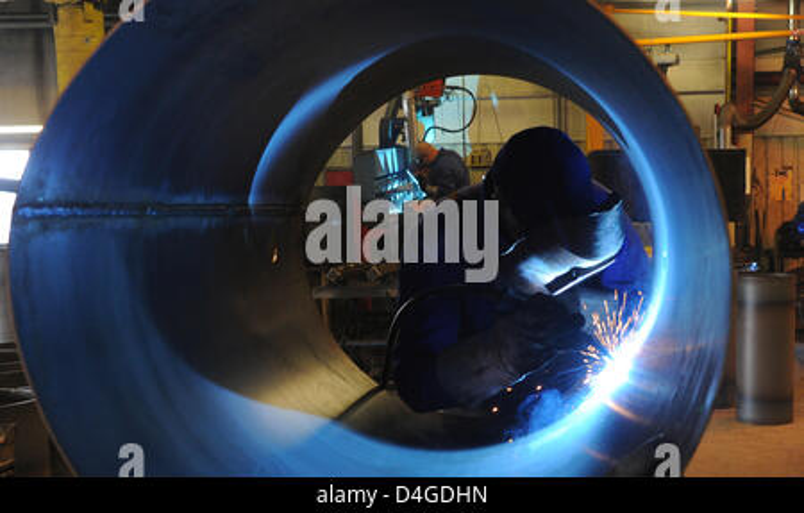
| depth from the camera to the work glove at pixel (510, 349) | 224 centimetres |
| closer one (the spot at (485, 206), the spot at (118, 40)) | The spot at (118, 40) |
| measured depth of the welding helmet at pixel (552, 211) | 223 centimetres |
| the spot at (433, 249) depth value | 258 centimetres |
